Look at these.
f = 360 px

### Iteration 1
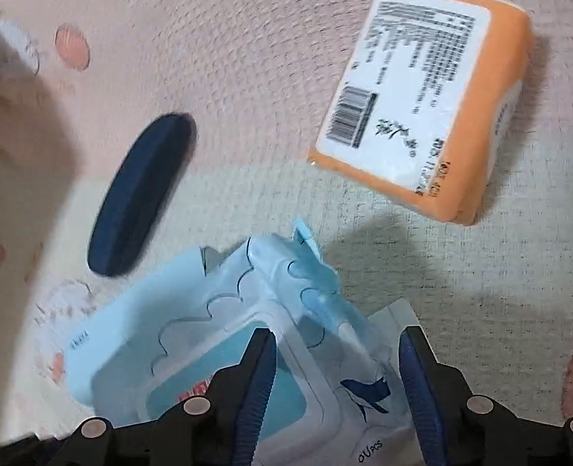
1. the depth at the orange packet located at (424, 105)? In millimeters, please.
143 mm
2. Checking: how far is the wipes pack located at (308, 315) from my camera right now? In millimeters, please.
130 mm

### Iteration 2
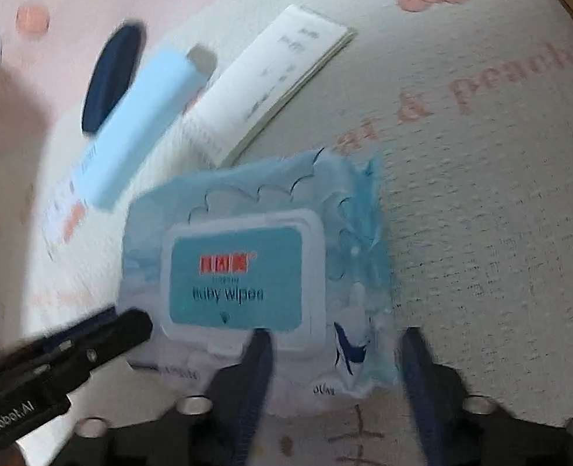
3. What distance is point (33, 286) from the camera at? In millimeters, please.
378 mm

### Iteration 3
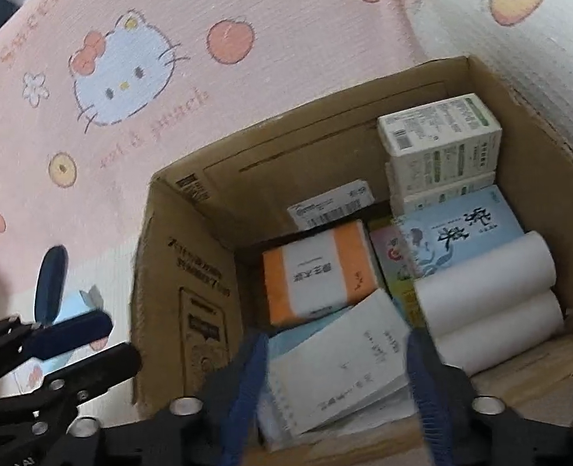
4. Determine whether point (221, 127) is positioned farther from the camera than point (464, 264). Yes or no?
Yes
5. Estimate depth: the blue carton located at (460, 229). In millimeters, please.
247 mm

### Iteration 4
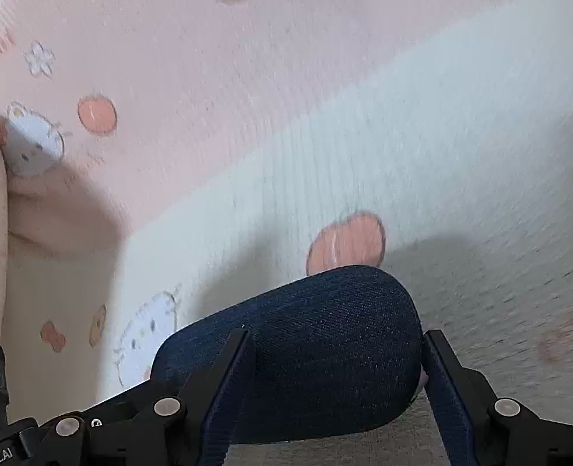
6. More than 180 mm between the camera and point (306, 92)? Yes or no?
Yes
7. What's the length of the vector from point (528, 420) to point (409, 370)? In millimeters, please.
45 mm

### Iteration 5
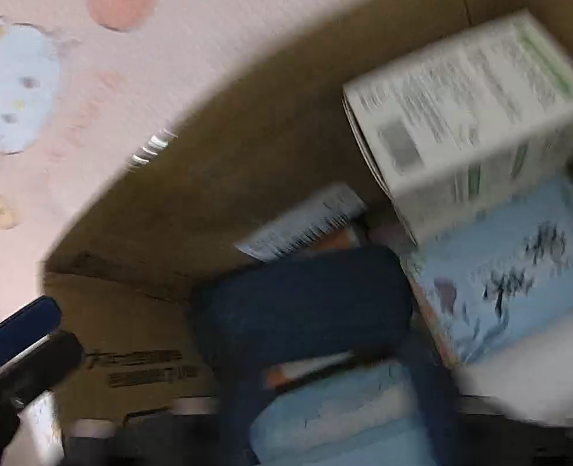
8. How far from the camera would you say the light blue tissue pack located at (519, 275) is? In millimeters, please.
127 mm
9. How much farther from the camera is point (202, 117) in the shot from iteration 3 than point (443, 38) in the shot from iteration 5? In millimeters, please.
381 mm
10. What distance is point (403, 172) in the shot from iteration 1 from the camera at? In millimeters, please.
148 mm
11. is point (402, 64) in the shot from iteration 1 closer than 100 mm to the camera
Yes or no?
No
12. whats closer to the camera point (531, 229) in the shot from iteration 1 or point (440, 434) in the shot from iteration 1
Point (440, 434) in the shot from iteration 1
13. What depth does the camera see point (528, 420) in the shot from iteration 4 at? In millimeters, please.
61 mm
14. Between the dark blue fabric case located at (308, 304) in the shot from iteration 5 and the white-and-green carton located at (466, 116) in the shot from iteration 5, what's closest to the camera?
The white-and-green carton
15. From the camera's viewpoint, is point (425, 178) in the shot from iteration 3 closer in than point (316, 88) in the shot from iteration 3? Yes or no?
Yes
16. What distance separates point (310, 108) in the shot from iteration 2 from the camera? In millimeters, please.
218 mm
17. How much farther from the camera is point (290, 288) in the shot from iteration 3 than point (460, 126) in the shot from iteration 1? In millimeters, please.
197 mm
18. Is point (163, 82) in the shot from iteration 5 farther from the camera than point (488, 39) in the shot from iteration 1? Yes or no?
Yes
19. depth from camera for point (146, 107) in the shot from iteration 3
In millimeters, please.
478 mm
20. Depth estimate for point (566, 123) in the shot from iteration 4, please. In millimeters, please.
143 mm
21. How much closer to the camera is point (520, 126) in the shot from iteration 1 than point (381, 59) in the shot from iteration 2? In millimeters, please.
35 mm
